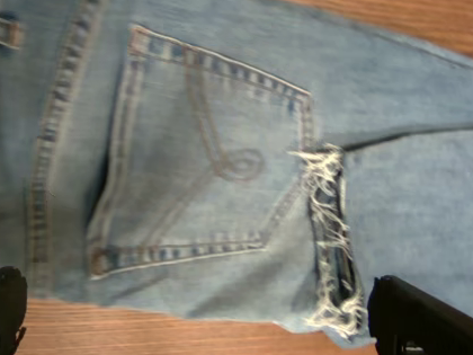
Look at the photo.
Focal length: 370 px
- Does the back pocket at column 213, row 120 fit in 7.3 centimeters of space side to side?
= No.
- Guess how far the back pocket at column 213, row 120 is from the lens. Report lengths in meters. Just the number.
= 0.242
